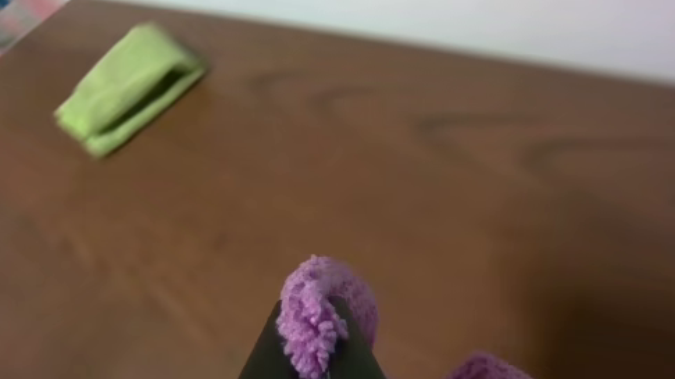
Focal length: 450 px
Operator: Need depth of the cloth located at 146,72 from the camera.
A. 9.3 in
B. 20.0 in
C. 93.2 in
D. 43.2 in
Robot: B.
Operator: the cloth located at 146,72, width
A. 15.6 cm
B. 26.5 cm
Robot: A.
